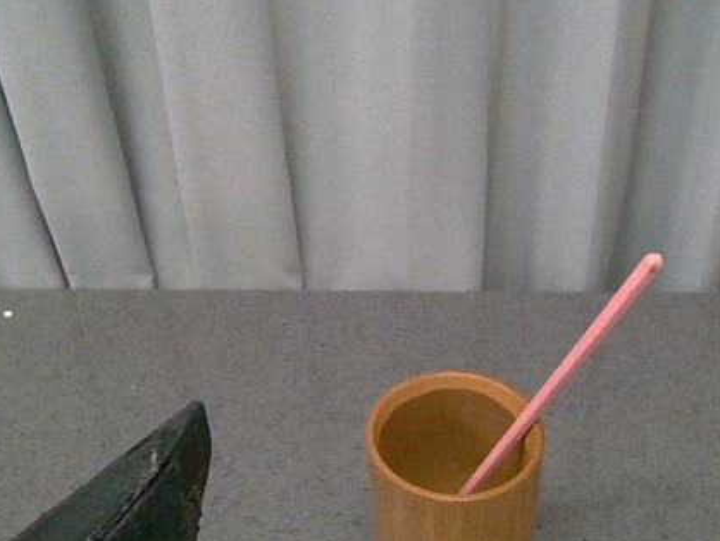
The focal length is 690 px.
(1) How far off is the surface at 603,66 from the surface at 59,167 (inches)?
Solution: Around 17.9 inches, point to point.
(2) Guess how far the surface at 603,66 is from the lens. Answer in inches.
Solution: It's 20.9 inches away.
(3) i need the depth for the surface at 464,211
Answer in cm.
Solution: Somewhere near 60.5 centimeters.
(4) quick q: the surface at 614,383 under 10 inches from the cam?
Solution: no
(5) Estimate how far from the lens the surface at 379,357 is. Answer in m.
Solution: The surface at 379,357 sits about 0.559 meters away.
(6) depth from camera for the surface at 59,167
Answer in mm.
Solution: Looks like 594 millimeters.
